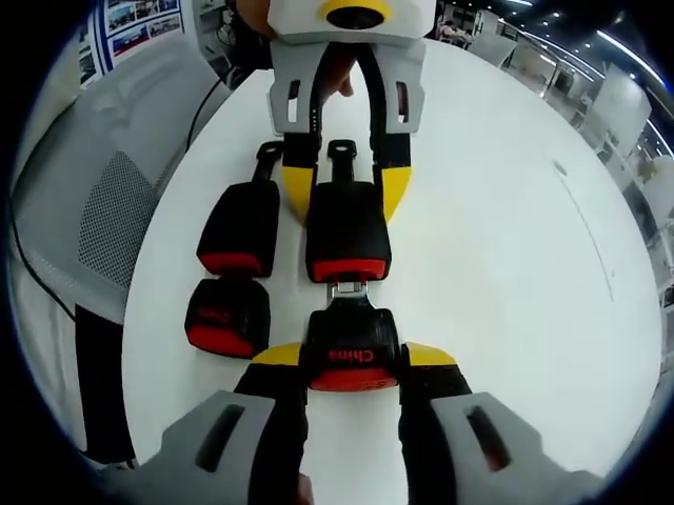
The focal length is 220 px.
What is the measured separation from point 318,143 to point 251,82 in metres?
0.402

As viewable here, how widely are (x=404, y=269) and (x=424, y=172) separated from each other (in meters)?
0.114

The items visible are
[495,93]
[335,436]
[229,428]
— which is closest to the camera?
[229,428]

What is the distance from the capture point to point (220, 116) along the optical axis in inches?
10.59

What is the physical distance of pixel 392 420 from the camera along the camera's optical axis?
4.06 inches

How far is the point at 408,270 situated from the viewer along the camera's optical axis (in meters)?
0.153

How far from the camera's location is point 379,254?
0.403ft

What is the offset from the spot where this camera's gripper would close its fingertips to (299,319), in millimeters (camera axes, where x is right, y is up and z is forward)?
(-30, 20, 9)

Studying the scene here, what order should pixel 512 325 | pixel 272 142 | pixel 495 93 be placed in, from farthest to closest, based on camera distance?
pixel 495 93
pixel 272 142
pixel 512 325

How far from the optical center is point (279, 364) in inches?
3.33

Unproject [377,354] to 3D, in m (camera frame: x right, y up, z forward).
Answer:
(0.018, -0.050, 0.101)

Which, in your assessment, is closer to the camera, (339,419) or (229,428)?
(229,428)

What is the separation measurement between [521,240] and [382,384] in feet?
0.633

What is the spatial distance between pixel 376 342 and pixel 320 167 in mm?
159

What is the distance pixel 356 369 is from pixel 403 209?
0.132 meters

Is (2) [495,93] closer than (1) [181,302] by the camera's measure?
No

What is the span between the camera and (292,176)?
140mm

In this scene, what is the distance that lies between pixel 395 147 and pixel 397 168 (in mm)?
15

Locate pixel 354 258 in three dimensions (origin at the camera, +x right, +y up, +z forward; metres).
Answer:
(0.007, -0.003, 0.120)

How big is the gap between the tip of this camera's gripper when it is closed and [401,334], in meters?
0.036

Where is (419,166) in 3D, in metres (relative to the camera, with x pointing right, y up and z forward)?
(0.080, 0.088, 0.207)

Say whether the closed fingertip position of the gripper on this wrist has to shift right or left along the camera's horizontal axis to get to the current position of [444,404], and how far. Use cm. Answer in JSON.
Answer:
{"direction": "right", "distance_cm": 2.9}

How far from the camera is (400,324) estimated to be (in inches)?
5.27

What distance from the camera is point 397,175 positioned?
0.139 meters

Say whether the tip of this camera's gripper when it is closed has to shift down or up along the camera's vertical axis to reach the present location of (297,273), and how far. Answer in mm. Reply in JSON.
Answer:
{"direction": "up", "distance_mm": 48}

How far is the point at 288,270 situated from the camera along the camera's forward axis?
0.150 m
